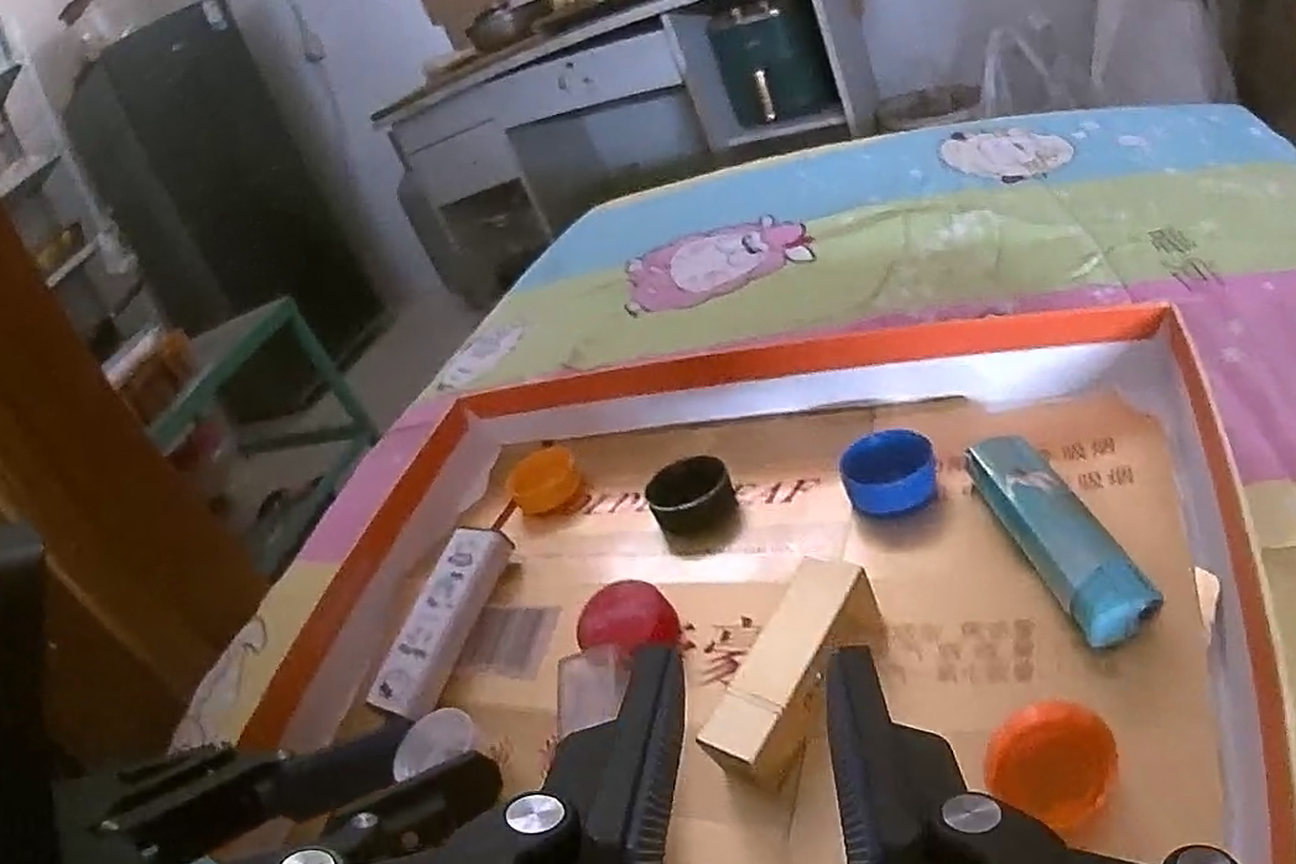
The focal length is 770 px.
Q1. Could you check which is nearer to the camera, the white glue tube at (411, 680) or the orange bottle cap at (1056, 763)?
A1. the orange bottle cap

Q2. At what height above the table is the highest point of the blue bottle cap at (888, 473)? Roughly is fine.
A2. approximately 0.02 metres

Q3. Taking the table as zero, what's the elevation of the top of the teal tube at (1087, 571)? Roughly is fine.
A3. approximately 0.02 metres

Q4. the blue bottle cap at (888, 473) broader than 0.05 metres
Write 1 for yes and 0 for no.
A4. 0

